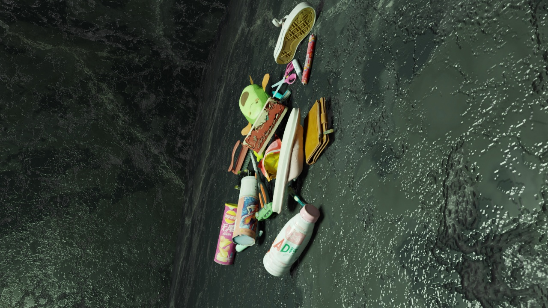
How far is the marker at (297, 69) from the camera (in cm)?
116.0
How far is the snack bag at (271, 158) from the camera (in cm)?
116.6
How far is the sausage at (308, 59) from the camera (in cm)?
109.6
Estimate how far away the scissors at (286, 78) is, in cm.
123.9
